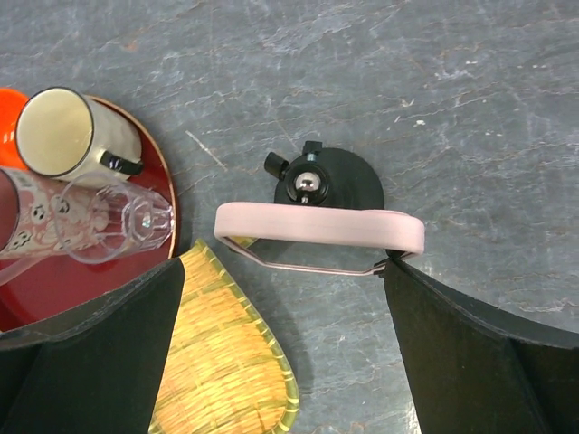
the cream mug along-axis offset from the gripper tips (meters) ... 0.209
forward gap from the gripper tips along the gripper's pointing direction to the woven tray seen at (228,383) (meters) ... 0.028
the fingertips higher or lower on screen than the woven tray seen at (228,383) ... higher
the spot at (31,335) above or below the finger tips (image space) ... below
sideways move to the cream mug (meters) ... left by 0.214
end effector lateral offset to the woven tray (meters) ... left by 0.061
